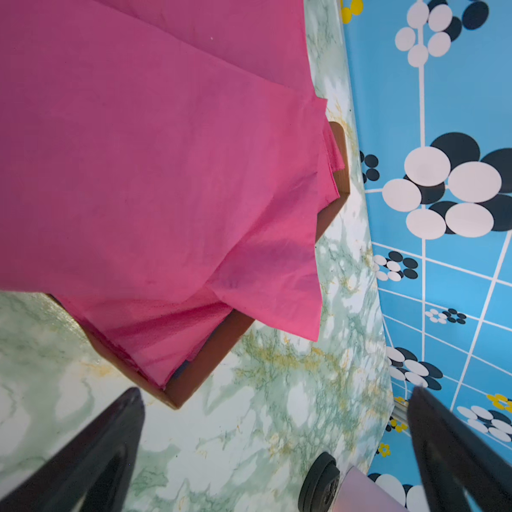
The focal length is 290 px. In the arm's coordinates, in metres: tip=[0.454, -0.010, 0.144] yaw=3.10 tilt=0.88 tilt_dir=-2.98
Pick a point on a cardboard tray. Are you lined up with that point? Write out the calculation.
Cardboard tray: at (229, 331)
Going straight down, the gripper lands at: (136, 304)
Error right in the image ≈ 0.050 m
Error up in the image ≈ -0.036 m
Image right, in the arm's axes = (cos(yaw), sin(yaw)) = (cos(3.10), sin(3.10)) = (-0.999, 0.042)
Image up, in the arm's axes = (-sin(yaw), cos(yaw)) = (-0.042, -0.999)
Move = error right · image right + error up · image up = 0.050 · (-0.999, 0.042) + (-0.036) · (-0.042, -0.999) = (-0.048, 0.038) m
Goal = tip + move = (0.454, -0.010) + (-0.048, 0.038) = (0.406, 0.028) m
Length of the move = √((-0.048)² + 0.038²) = 0.061 m
Lined up (within 0.02 m)? 0.061 ≥ 0.02, so no
